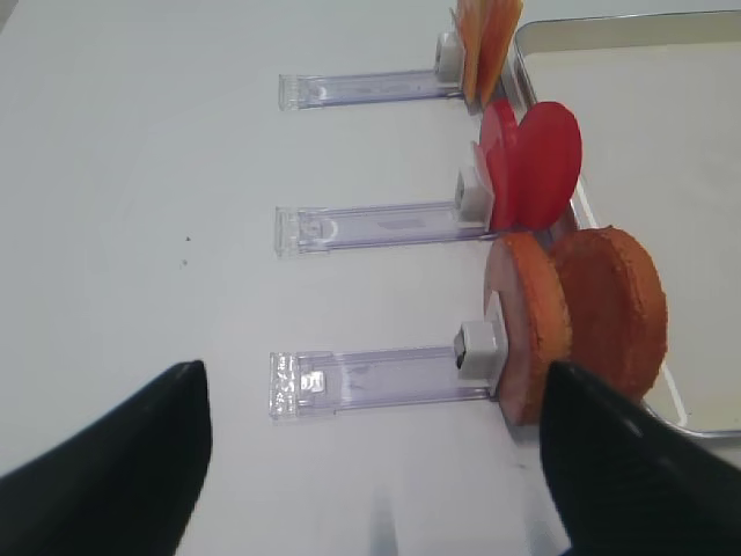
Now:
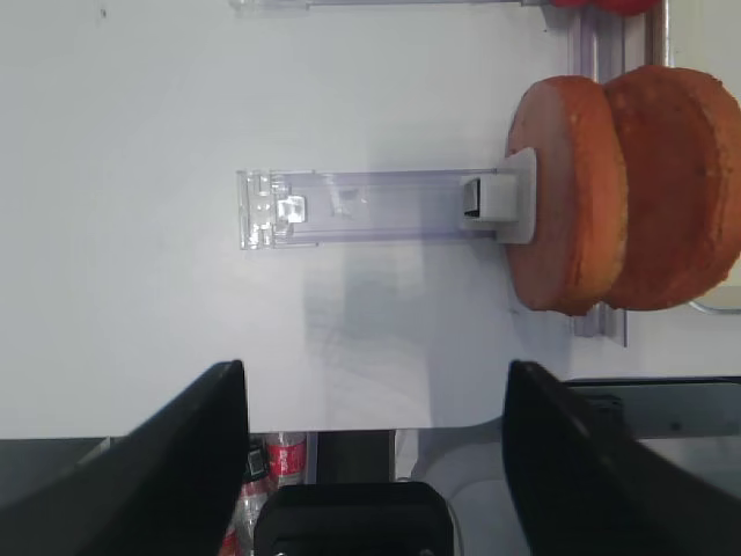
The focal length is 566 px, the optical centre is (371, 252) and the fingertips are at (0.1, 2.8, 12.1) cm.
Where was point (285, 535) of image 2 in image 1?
out of view
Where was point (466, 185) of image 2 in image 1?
[455, 341]
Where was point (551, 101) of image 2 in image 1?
[502, 252]
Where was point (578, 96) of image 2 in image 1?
[517, 243]
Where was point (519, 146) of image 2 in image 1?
[488, 296]
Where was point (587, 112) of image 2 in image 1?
[525, 253]
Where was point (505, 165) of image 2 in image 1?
[484, 319]
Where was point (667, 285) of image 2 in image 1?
[624, 365]
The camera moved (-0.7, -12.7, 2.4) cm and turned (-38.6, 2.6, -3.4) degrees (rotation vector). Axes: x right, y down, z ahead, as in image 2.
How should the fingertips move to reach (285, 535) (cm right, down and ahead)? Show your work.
Same point in image 1: out of view, so can't triangulate
Depth ≈ 27.8 cm
Right of the camera = (x − centre x) × depth ÷ focal length = (285 − 371) × 27.8 ÷ 566 = -4.2 cm
Down from the camera = (y − centre y) × depth ÷ focal length = (535 − 252) × 27.8 ÷ 566 = 13.9 cm
From the fingertips = (right, down, depth) − fingertips = (-4.2, 13.9, 27.8) − (0.1, 2.8, 12.1) = (-4.3, 11.1, 15.7) cm
Would closing now pinch that exact spot? no
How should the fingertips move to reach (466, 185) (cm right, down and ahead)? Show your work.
Same point in image 1: (455, 341)
Lens distortion: small
Corrected for the turn = (455, 341) rotated by (38.6, -2.6, 3.4) degrees = (444, -64)
Parallax in y = -64 − 185 = -249 px
Pixels from centre = -64 − 252 = -316 px
Depth = (focal length × move down − pixels from centre × move ahead) ÷ parallax = (566 × (-12.7) − (-316) × 2.4) ÷ (-249) = (-7188.2 − (-758.4)) ÷ (-249) = -6429.8 ÷ (-249) = 25.8 cm
Right of the camera = (x − centre x) × depth ÷ focal length = (466 − 371) × 25.8 ÷ 566 = 4.3 cm
Down from the camera = (y − centre y) × depth ÷ focal length = (185 − 252) × 25.8 ÷ 566 = -3.1 cm
From the fingertips = (right, down, depth) − fingertips = (4.3, -3.1, 25.8) − (0.1, 2.8, 12.1) = (4.2, -5.9, 13.7) cm
Would closing now pinch that exact spot? no
